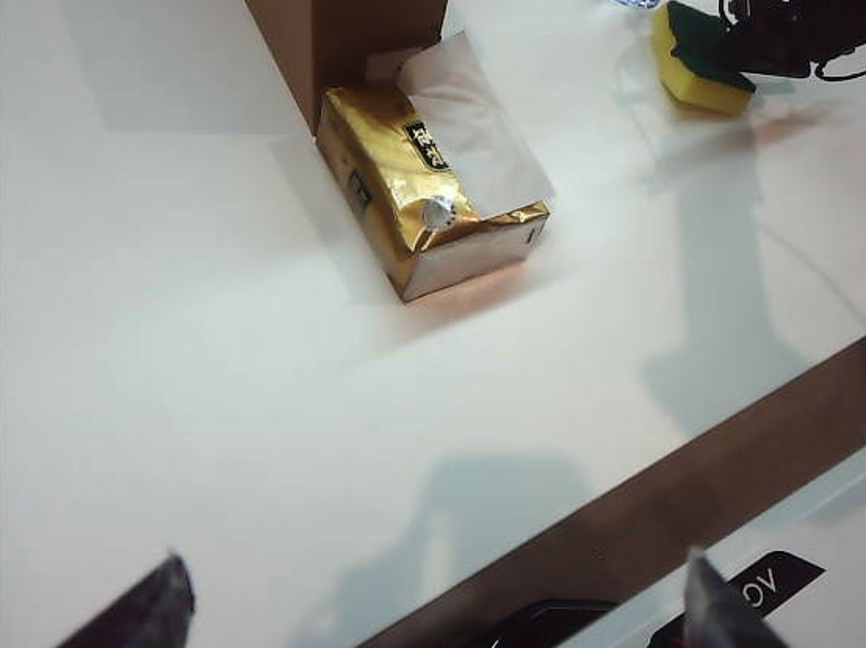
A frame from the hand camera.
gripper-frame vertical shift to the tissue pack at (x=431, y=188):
down by 0.072 m
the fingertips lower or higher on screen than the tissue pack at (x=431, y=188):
lower
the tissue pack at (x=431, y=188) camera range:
0.433 m
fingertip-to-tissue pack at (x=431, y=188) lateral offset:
left by 0.039 m
